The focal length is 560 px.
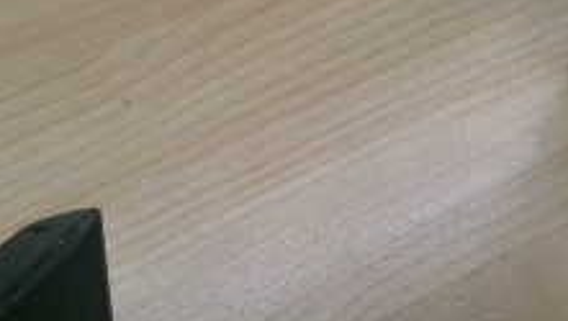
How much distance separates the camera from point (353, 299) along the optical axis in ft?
0.425

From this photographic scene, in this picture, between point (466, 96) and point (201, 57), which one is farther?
point (201, 57)

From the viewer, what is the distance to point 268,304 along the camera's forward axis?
0.431 feet

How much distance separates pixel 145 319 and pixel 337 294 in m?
0.047

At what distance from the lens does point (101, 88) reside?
0.178 metres

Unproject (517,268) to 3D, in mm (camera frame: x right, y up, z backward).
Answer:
(55, -25, -129)

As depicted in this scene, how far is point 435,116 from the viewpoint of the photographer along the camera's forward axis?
156 millimetres

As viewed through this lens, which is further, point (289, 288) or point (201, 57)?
point (201, 57)

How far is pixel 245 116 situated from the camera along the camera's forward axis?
164 millimetres

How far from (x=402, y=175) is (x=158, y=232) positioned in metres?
0.066

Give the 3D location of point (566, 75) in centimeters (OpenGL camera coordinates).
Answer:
(8.0, 2.4, -15.9)

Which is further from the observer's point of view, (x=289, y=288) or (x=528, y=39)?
(x=528, y=39)

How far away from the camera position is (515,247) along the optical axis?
13.2cm

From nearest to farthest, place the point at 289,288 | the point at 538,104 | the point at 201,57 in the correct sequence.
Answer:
the point at 289,288 → the point at 538,104 → the point at 201,57

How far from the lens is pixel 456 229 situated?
13.6cm

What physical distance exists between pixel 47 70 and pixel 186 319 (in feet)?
0.331

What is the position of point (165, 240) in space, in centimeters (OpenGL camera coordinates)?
(-3.1, -2.1, -14.4)

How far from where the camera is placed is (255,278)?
5.33 inches

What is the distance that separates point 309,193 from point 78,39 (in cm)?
10.0

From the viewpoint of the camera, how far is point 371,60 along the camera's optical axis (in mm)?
171

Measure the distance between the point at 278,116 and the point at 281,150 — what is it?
12 millimetres

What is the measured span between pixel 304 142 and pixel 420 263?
0.047 metres

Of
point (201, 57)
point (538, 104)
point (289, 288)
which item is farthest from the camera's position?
point (201, 57)
